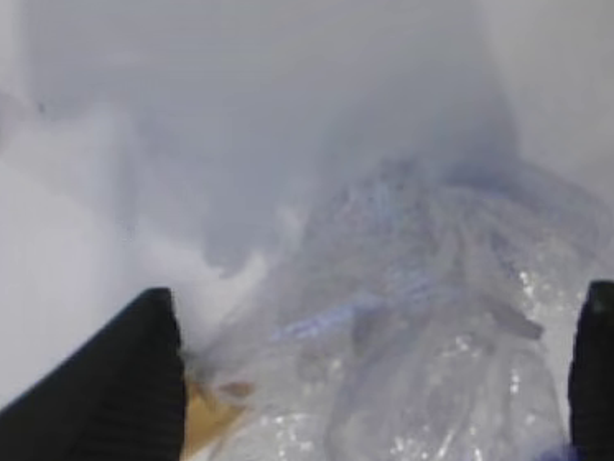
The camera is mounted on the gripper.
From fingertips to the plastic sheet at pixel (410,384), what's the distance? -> 3.5cm
